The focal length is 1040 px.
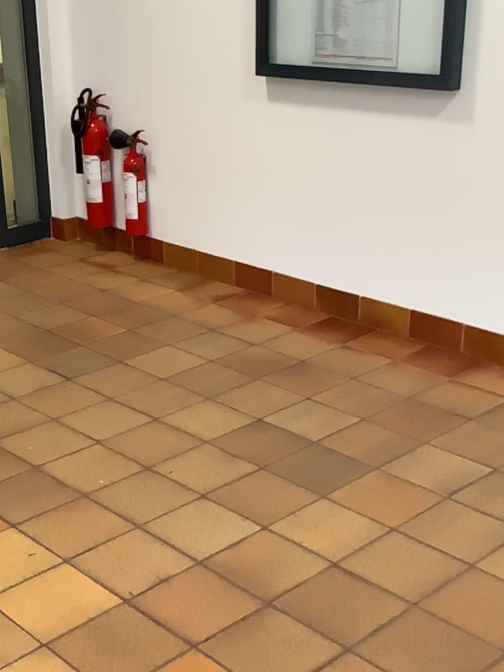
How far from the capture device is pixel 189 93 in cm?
483

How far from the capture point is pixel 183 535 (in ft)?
9.30

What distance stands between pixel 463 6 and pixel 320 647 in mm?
2376

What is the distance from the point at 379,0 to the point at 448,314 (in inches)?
48.2

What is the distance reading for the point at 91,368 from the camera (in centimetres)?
394

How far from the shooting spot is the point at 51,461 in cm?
322

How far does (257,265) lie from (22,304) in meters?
1.10

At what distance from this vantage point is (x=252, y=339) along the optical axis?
425cm

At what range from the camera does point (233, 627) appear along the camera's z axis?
246 cm

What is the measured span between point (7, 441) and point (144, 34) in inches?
94.6

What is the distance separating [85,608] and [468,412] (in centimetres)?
163

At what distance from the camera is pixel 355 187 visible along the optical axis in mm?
4309

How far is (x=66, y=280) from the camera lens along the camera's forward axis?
16.1 ft

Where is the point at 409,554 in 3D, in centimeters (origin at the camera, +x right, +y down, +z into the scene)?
(41, 58, 277)

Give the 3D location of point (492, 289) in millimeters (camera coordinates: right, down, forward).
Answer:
(898, -171, 3995)

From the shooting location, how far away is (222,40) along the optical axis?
457 cm

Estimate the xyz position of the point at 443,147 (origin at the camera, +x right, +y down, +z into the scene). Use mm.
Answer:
(710, -699, 3967)
